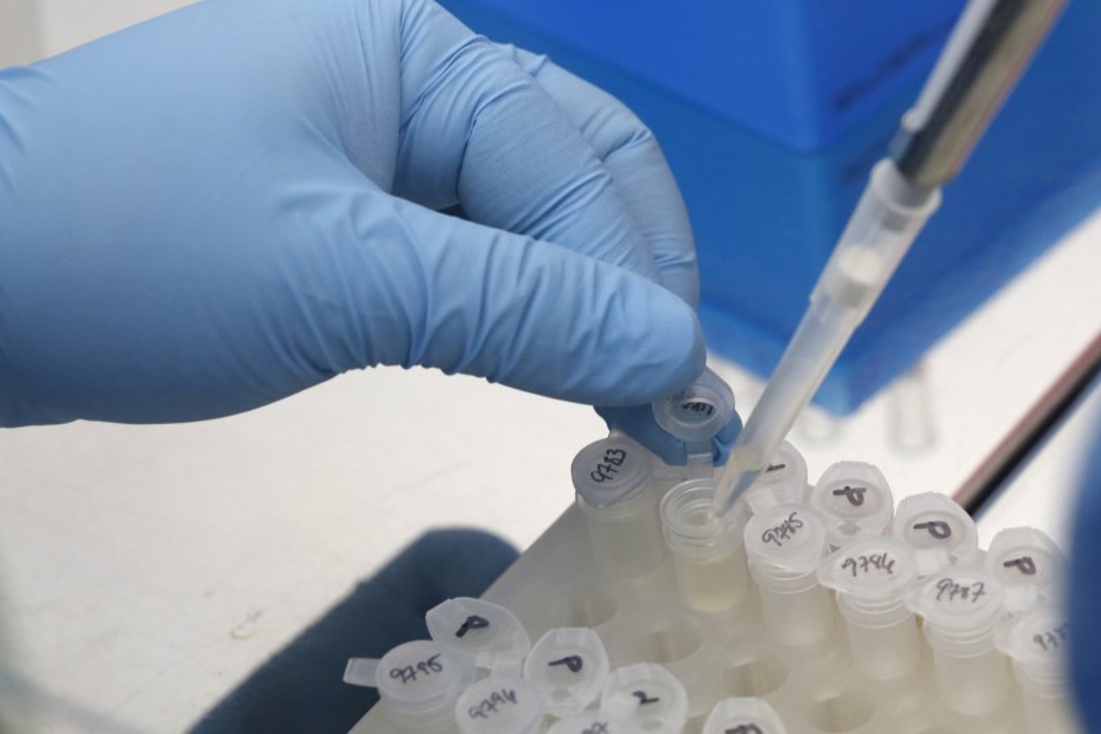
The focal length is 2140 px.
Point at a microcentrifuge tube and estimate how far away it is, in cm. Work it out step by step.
Pixel: (964, 636)
Endpoints: (950, 566), (979, 714)
Span in pixels = √((979 − 950)² + (714 − 566)²) = 151 px
True span ≈ 2.1 cm
Distance = focal length × true span / span in pixels = 2140 × 2.1 / 151 = 29.8 cm
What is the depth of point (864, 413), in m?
0.402
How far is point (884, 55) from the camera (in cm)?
39.7
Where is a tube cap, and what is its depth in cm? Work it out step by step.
Pixel: (479, 631)
Endpoints: (428, 612), (530, 649)
Span in pixels = √((530 − 428)² + (649 − 612)²) = 109 px
True span ≈ 1.6 cm
Distance = focal length × true span / span in pixels = 2140 × 1.6 / 109 = 31.4 cm
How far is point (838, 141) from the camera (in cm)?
39.4
